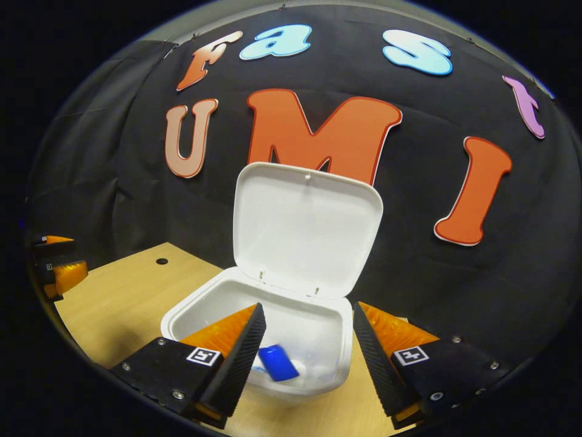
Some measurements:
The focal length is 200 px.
Pixel (387, 277) lies at roughly 40.8 centimetres from the camera.
Pixel (164, 309) appears at a camera distance of 39.7 centimetres.
Of pixel (252, 157) and pixel (297, 334), the more remote from the camera is pixel (252, 157).
Looking through the camera, pixel (416, 101) is about 25.0 centimetres away.
Pixel (299, 127) lies at roughly 35.6 centimetres from the camera.
Measured from the camera, pixel (303, 157) is 37.6 centimetres away.
